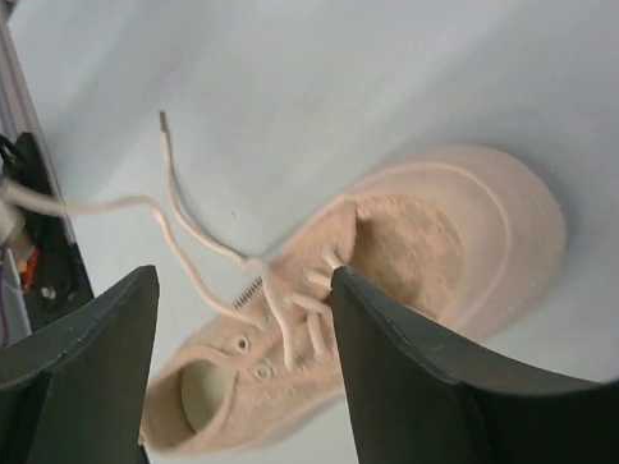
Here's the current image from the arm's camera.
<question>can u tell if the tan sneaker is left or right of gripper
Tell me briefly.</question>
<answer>Looks like right.</answer>
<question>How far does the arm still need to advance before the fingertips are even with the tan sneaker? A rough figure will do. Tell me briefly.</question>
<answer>5 centimeters along the approach axis.</answer>
